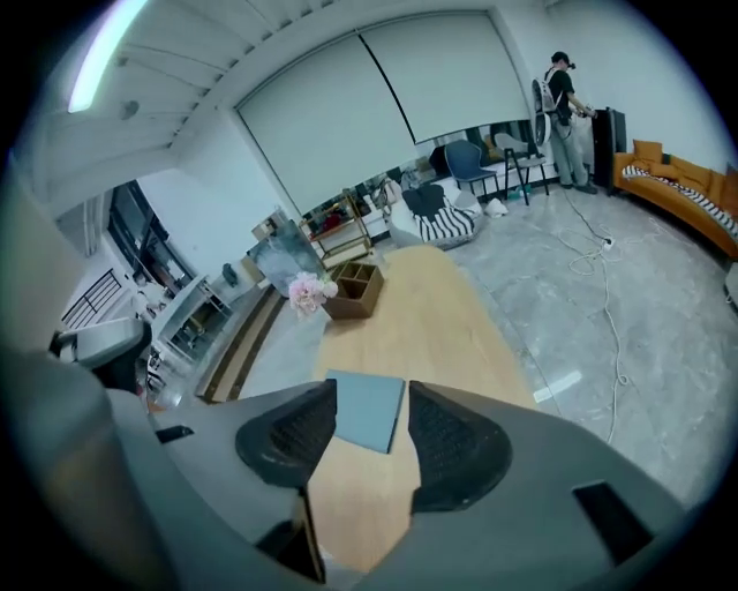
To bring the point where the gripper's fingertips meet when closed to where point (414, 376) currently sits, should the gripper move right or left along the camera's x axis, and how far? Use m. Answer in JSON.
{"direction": "right", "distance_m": 0.102}

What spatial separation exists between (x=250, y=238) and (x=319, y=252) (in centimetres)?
109.5

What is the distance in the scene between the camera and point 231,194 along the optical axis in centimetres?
177.3

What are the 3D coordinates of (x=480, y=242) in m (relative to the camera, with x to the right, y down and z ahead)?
(0.918, -0.459, 1.288)

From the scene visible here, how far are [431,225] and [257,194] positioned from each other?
215.6cm

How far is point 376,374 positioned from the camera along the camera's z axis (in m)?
0.397

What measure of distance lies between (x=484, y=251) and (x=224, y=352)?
268.6 centimetres

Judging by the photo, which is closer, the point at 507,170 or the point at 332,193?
the point at 507,170

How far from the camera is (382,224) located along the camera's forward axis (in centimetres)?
209.1

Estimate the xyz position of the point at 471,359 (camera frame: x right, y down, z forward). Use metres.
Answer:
(0.210, 0.131, 0.325)

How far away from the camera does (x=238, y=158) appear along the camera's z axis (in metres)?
1.496

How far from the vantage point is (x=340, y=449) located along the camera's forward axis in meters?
0.292

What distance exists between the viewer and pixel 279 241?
169.1 cm

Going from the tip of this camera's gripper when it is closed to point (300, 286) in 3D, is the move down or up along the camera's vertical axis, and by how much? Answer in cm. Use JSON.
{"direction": "up", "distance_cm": 8.3}

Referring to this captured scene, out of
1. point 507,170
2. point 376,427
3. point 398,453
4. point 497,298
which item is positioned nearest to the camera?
point 398,453

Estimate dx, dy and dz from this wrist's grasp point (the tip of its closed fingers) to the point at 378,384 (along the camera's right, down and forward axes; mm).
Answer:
(24, 145, 262)

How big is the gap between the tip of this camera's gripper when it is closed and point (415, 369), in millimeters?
300

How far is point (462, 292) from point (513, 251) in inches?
41.33

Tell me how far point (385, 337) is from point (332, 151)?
227.8 centimetres

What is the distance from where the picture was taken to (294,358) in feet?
4.327

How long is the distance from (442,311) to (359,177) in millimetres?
2123

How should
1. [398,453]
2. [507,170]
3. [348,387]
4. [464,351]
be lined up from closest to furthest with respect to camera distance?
[398,453] < [464,351] < [348,387] < [507,170]

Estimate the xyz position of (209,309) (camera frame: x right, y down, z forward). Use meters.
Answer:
(-3.321, 0.256, 2.796)

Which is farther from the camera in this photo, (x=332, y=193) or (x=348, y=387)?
(x=332, y=193)

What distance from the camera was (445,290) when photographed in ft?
1.639

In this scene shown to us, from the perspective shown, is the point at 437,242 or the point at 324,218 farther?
the point at 324,218

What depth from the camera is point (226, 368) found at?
56.47 inches
